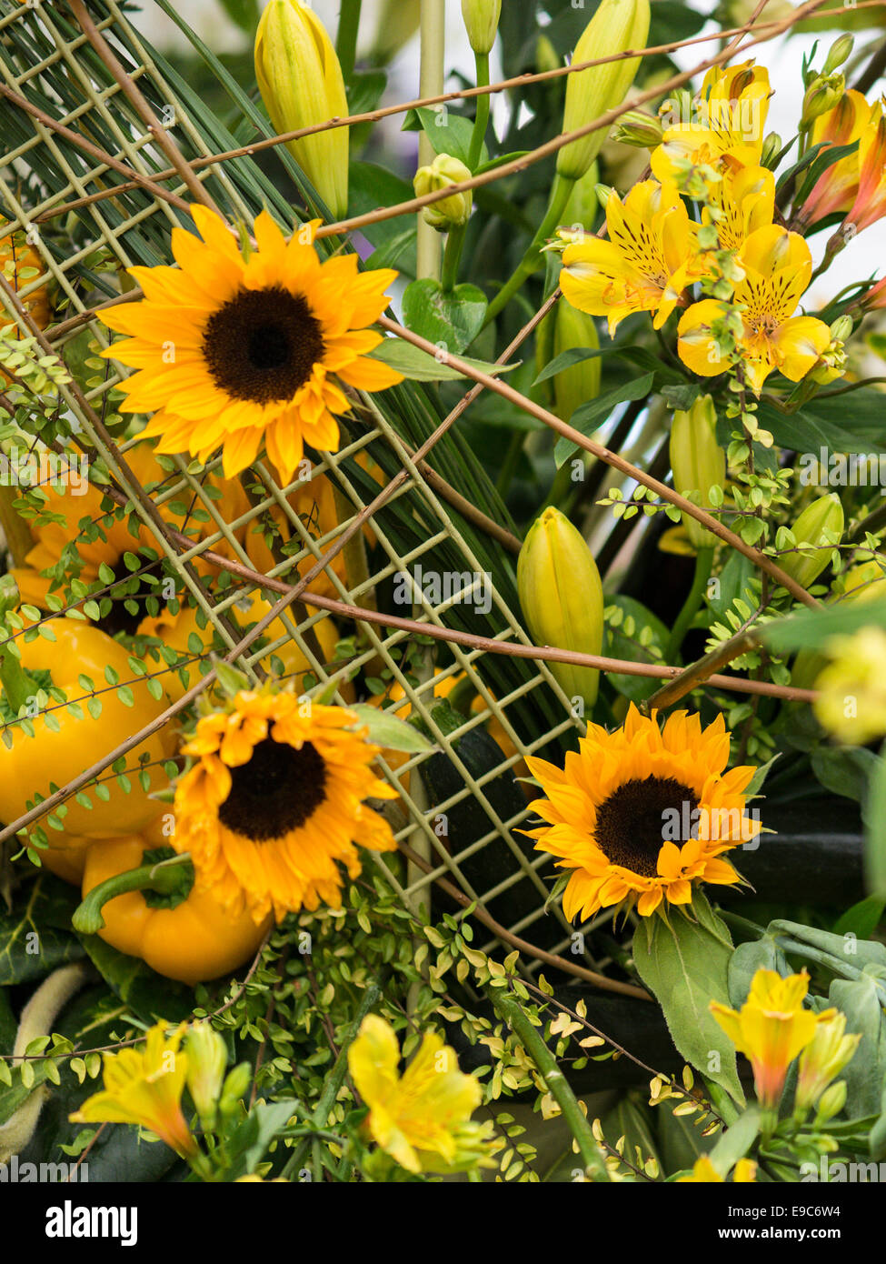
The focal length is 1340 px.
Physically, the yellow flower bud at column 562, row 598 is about 0.082 metres in length.
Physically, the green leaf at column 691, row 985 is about 0.081 metres in length.
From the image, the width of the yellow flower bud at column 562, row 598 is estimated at 0.033 metres.
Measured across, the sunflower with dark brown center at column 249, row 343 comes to 0.100 metres.
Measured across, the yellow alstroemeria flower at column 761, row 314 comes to 0.064 metres.
